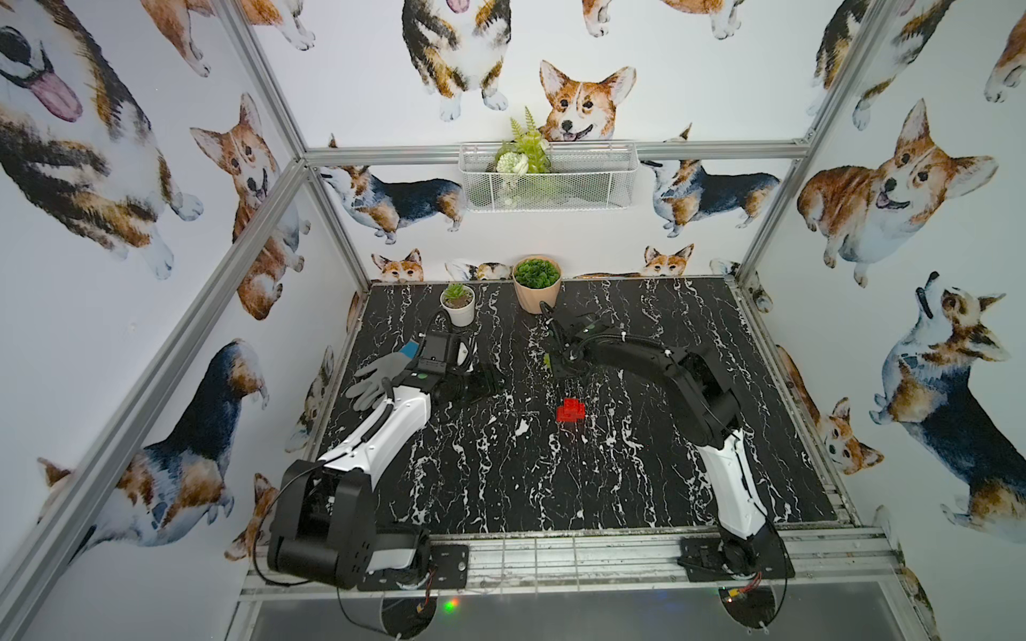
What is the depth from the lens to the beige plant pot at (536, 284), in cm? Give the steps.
True size ~ 13.1 cm
Edge pixels: (512, 284), (560, 284)
Apparent size = 560 - 512 = 48 px
Focal length ~ 400 px
Depth = focal length * true size / apparent size = 400 * 13.1 / 48 = 109.2 cm
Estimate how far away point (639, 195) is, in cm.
100.6
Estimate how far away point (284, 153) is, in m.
0.902
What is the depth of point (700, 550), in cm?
76.1
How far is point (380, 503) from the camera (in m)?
0.832
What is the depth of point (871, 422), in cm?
81.8
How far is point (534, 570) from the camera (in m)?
0.755
